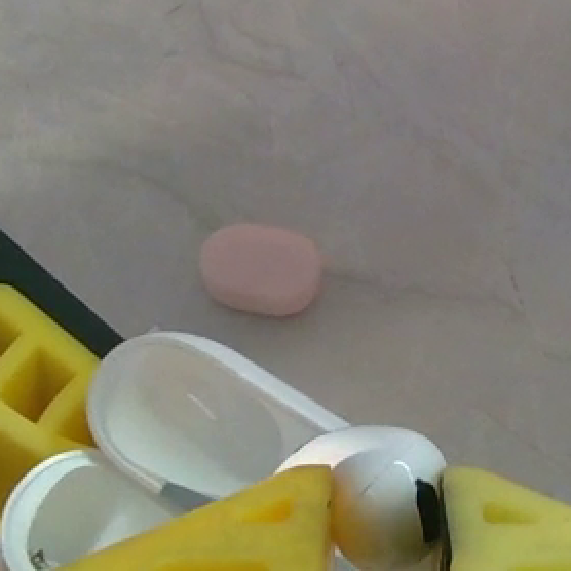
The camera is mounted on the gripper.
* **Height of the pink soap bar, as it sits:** 0.025 m
